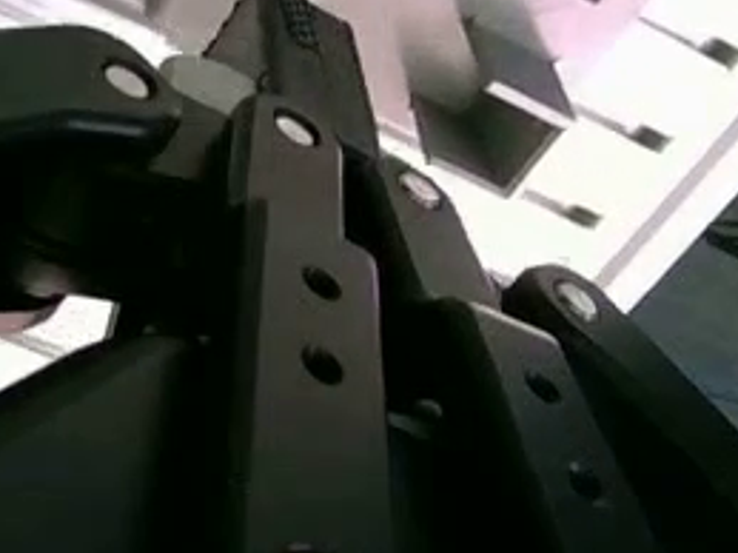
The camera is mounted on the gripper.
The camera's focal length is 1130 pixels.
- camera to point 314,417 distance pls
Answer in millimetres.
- 82 millimetres.
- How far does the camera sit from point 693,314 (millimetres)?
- 1599 millimetres.
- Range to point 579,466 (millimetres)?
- 94 millimetres.
